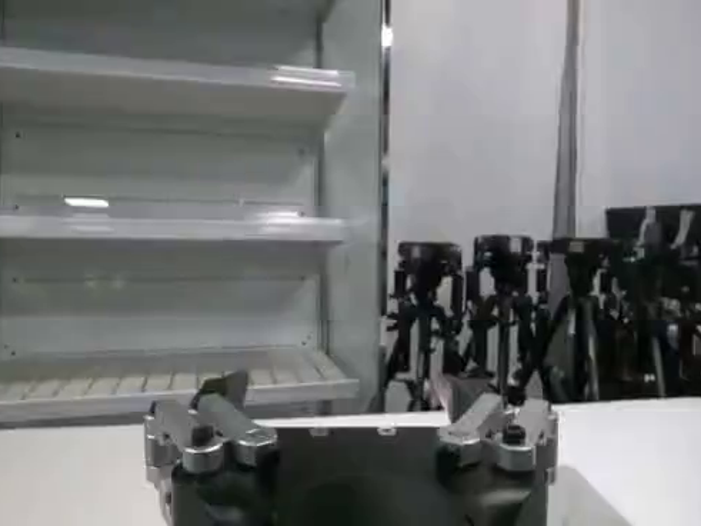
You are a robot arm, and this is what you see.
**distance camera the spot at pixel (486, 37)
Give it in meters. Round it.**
1.9

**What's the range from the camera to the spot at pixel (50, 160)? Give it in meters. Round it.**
1.3

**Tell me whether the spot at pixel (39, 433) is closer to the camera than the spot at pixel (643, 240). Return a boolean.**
True

